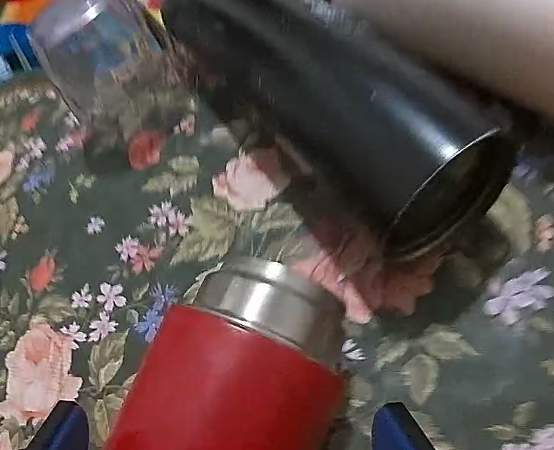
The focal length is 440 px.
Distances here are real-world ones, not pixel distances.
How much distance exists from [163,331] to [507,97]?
7.01 inches

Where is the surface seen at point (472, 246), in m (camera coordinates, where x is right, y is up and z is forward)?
(0.078, -0.006, 0.163)

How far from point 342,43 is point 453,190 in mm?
65

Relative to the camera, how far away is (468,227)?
16.8 centimetres

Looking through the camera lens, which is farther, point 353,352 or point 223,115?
point 223,115

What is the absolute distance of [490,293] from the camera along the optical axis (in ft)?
0.501

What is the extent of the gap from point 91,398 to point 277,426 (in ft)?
0.357

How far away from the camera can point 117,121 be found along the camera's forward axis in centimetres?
23.2

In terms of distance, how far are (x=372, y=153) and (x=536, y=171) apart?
0.096m

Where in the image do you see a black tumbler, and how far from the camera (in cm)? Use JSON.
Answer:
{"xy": [333, 111], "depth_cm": 14.2}

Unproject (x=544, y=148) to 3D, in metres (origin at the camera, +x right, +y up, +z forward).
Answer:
(0.123, 0.040, 0.176)

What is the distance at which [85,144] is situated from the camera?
0.256 m

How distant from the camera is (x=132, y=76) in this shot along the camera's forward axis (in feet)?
0.712

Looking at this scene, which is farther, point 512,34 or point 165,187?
point 165,187

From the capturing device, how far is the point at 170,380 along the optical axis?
0.108 metres

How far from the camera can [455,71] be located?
18.5 cm

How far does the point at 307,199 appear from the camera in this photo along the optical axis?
0.192 m

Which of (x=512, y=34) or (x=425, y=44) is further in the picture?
(x=425, y=44)

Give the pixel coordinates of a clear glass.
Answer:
(104,39)
